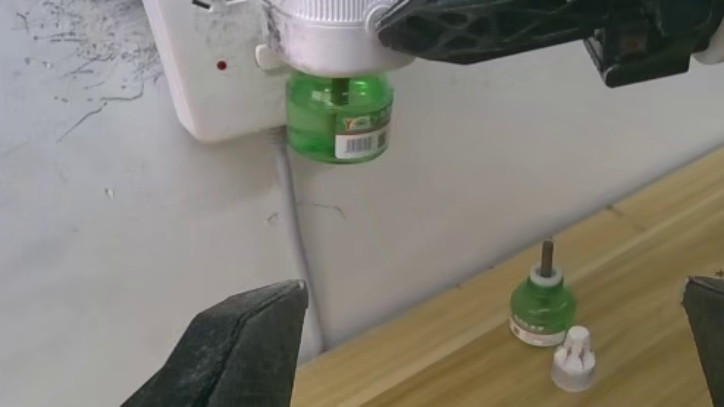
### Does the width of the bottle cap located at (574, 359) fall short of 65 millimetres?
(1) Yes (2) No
1

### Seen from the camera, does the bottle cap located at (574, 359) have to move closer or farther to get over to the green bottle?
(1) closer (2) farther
1

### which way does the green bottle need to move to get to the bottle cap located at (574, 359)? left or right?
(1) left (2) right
2

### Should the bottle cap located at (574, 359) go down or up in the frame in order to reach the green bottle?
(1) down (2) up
2

